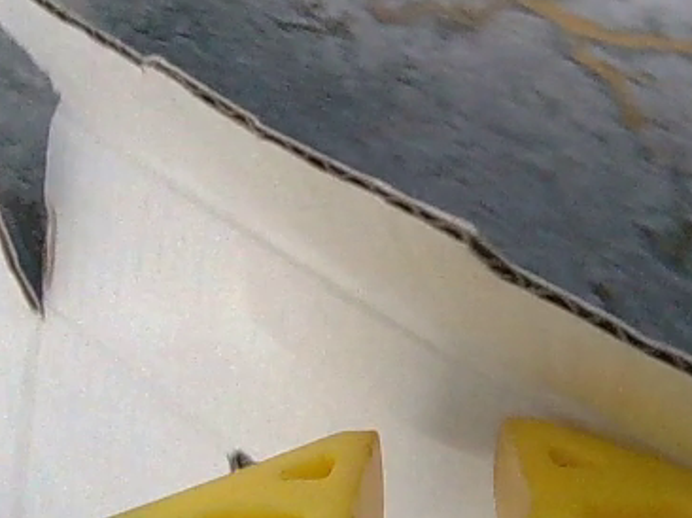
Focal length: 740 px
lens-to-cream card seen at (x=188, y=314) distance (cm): 12.7
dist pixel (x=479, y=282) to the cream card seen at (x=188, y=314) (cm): 5.6
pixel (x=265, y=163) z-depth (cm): 10.5
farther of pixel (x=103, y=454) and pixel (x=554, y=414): pixel (x=103, y=454)
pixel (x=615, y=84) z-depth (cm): 7.4
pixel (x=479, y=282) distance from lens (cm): 9.0
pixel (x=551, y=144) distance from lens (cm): 8.1
